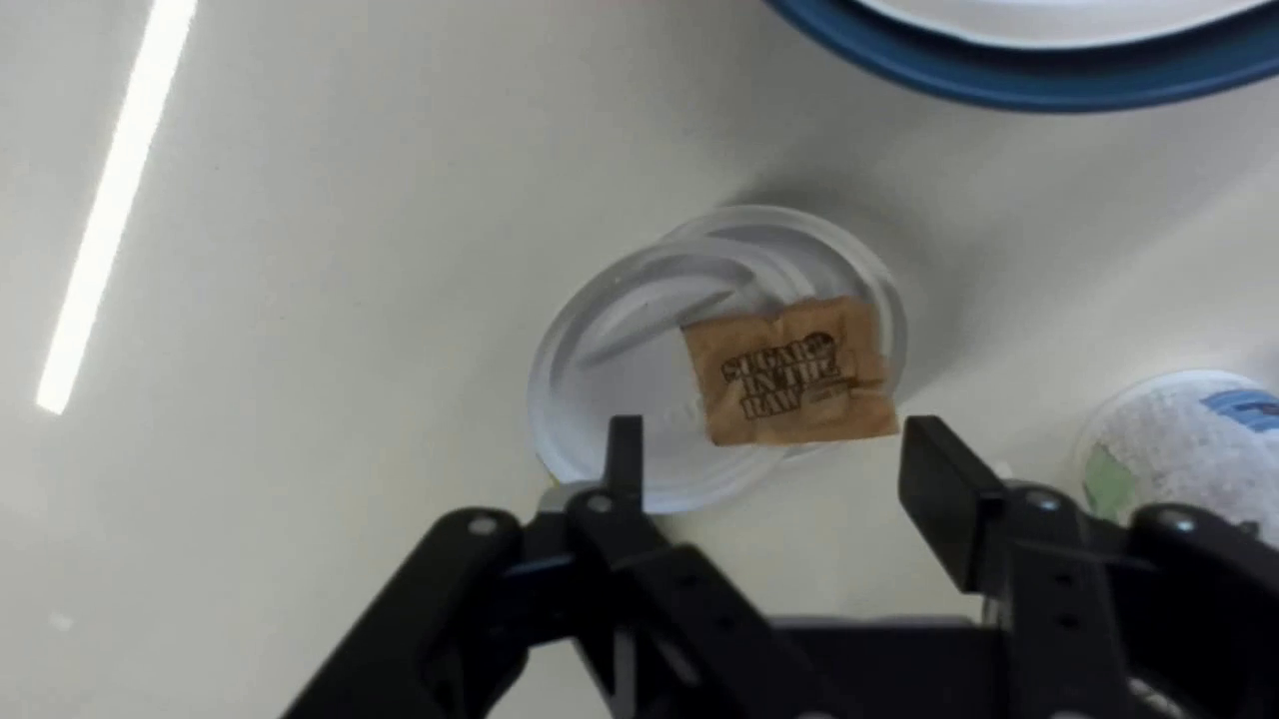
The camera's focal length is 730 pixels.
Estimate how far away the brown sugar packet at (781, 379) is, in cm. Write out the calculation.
Physical size: about 5.8 cm
Endpoints: (701, 394), (885, 360)
Apparent size = sqrt((885 - 701)^2 + (394 - 360)^2) = 187 px
Distance = focal length * physical size / apparent size = 730 * 5.8 / 187 = 22.6 cm
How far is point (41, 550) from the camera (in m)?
0.368
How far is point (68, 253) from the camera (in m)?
0.270
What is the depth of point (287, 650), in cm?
38.5
